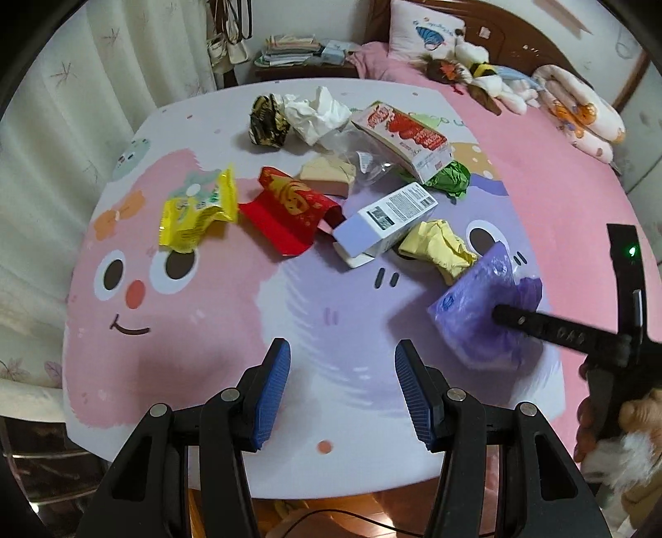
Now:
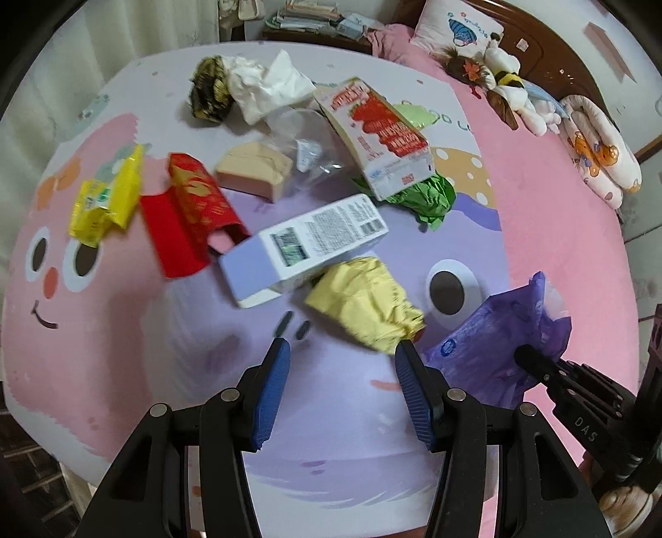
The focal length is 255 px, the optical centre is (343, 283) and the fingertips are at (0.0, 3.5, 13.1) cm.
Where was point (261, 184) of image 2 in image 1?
[339, 184]
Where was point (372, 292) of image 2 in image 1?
[444, 236]
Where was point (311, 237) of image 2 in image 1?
[392, 211]
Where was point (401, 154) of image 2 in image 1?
[432, 149]
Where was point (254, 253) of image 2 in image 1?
[357, 224]
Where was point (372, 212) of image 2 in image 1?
[424, 193]
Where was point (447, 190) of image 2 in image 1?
[463, 170]
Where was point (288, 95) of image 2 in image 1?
[335, 120]
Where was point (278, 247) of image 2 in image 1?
[373, 218]
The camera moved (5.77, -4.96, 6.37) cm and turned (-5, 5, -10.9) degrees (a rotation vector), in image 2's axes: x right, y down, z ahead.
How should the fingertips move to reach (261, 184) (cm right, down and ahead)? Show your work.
Same point in image 1: (339, 184)
Lens distortion: too large to triangulate
Depth ≈ 17.9 cm
Right of the camera ≈ -6.4 cm
Down from the camera ≈ -7.6 cm
From the fingertips = (right, down, depth) − fingertips = (-6.4, -7.6, 17.9) − (0.0, 3.5, 13.1) = (-6.4, -11.1, 4.8) cm
Would the fingertips close on that exact spot? no
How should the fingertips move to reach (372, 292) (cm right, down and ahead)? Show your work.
Same point in image 1: (444, 236)
Lens distortion: small
Without the rotation = (444, 236) rotated by (5, -5, 10.9) degrees = (430, 232)
Disparity in y = 232 − 292 = -60 px
Pixels from centre = 232 − 283 = -51 px
Depth = (focal length × move down − pixels from centre × move ahead) ÷ disparity = (255 × (-4.96) − (-51) × 6.37) ÷ (-60) = (-1264.8 − (-324.87)) ÷ (-60) = -939.93 ÷ (-60) = 15.7 cm
Right of the camera = (x − centre x) × depth ÷ focal length = (372 − 343) × 15.7 ÷ 255 = 1.8 cm
Down from the camera = (y − centre y) × depth ÷ focal length = (292 − 283) × 15.7 ÷ 255 = 0.6 cm
From the fingertips = (right, down, depth) − fingertips = (1.8, 0.6, 15.7) − (0.0, 3.5, 13.1) = (1.8, -2.9, 2.6) cm
Would the fingertips close on that exact spot? no
